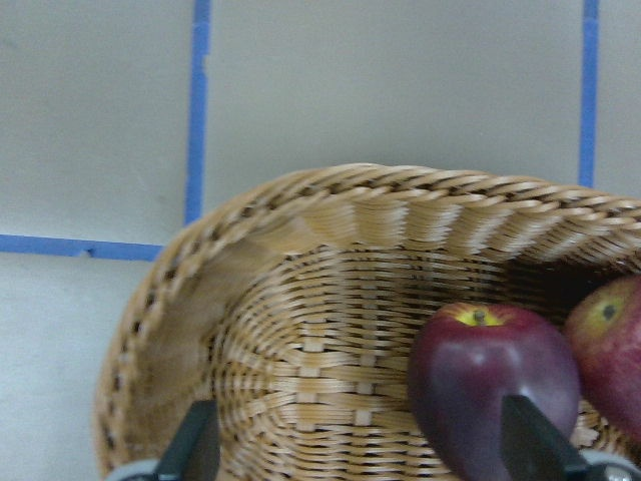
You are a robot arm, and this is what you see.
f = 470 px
Question: How far away does the apple located at <475, 355> sit from the point where this was shot in m?
Answer: 0.203

Question: Give the along-axis distance from the fingertip plane to the shallow oval light-brown wicker basket located at <283, 308>. [m]
Answer: 0.097

Question: What translation, sideways and vertical only, points the jaws at the shallow oval light-brown wicker basket located at <283, 308> in m? Count right and up as positive.
Answer: (-0.033, +0.010)

Question: Is the apple located at <475, 355> sitting left or right of the fingertips?
Answer: right

